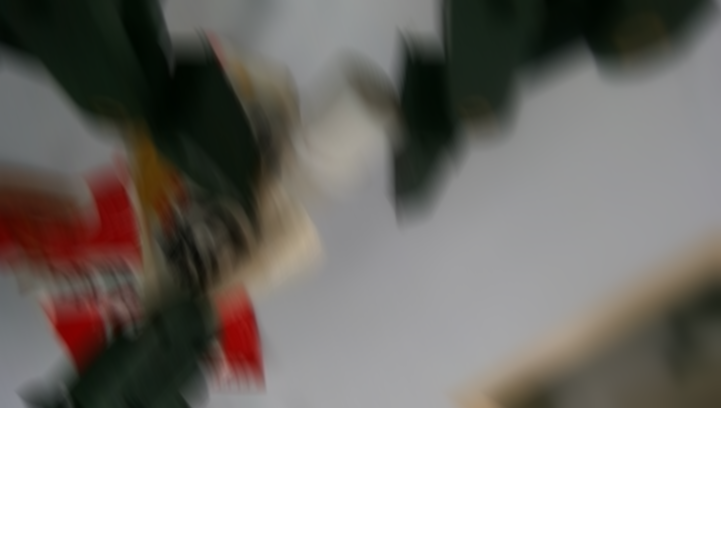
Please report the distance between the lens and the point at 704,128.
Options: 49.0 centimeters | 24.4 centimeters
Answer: 24.4 centimeters
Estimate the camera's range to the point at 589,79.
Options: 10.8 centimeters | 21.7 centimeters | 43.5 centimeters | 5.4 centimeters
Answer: 21.7 centimeters
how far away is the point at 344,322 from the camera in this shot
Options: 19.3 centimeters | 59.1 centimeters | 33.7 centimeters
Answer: 33.7 centimeters
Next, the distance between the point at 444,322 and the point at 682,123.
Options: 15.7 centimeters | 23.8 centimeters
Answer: 23.8 centimeters
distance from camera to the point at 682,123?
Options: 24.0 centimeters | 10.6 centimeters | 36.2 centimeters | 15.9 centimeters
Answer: 24.0 centimeters
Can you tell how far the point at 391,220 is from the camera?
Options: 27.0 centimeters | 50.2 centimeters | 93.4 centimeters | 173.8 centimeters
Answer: 27.0 centimeters
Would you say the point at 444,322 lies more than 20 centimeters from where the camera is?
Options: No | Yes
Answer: Yes
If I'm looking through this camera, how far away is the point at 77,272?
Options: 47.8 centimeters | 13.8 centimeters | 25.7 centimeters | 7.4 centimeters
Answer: 25.7 centimeters
